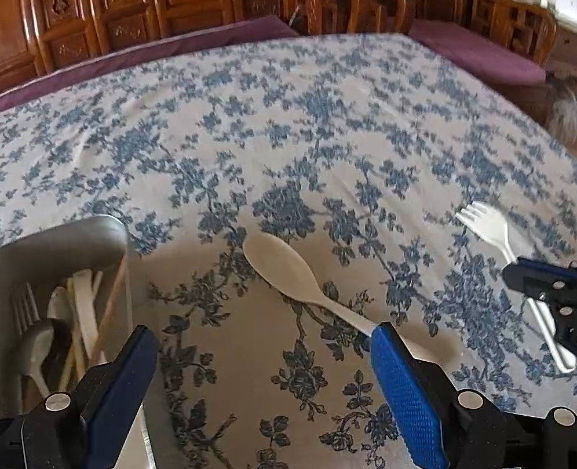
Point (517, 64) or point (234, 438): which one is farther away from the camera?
point (517, 64)

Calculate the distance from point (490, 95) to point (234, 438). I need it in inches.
22.9 inches

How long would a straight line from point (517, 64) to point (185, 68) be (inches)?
41.2 inches

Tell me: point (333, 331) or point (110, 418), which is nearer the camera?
point (110, 418)

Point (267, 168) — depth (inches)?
13.2 inches

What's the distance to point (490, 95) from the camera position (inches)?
19.0 inches

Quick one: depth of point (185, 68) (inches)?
20.7 inches

